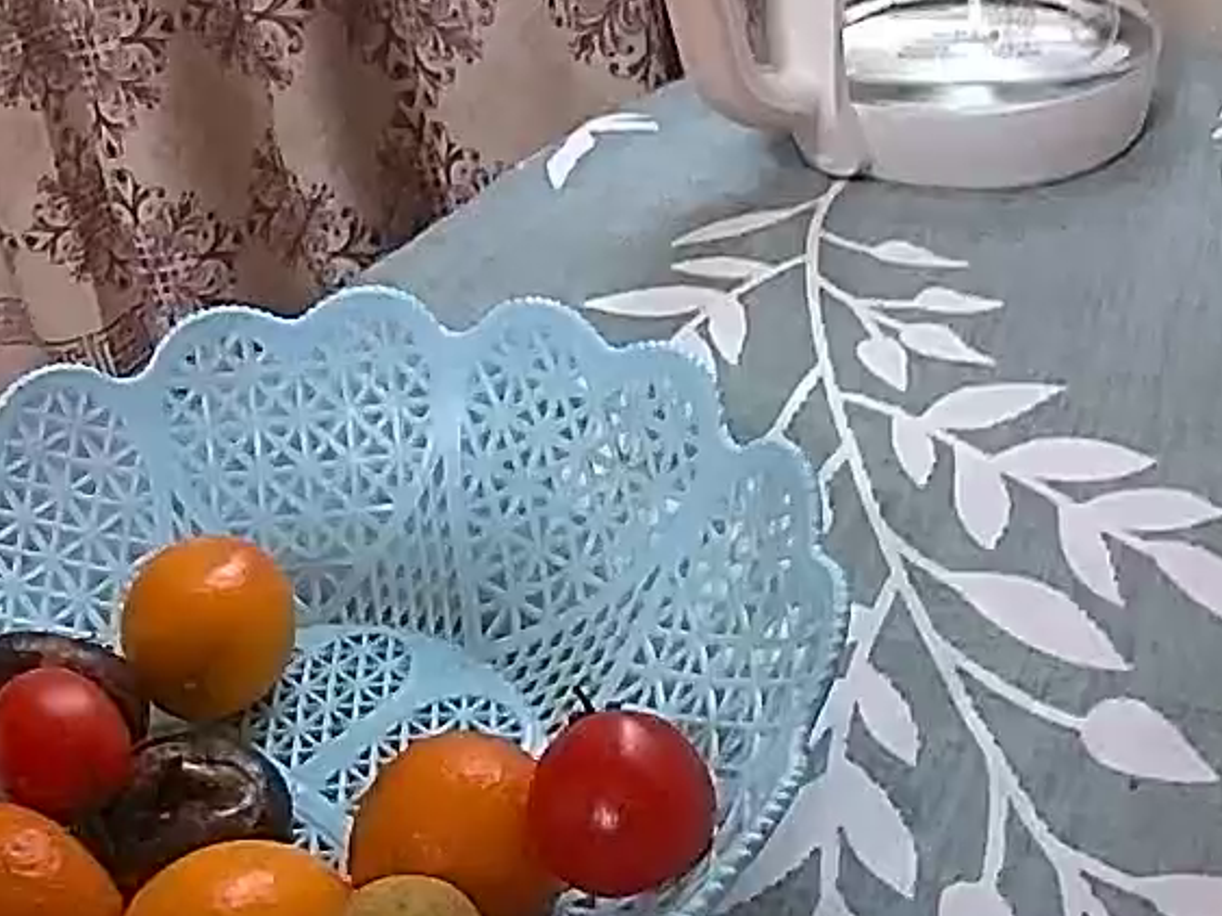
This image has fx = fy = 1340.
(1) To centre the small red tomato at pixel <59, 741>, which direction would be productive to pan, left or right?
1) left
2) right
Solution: 1
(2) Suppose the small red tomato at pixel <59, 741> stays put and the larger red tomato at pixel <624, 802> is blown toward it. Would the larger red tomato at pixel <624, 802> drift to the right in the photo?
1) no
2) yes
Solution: 1
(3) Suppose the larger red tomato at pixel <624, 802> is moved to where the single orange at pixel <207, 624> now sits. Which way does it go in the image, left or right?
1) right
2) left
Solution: 2
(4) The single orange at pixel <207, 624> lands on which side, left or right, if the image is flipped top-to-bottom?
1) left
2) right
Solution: 1
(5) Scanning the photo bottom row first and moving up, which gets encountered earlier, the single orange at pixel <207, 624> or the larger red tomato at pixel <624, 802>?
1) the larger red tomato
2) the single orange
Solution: 1
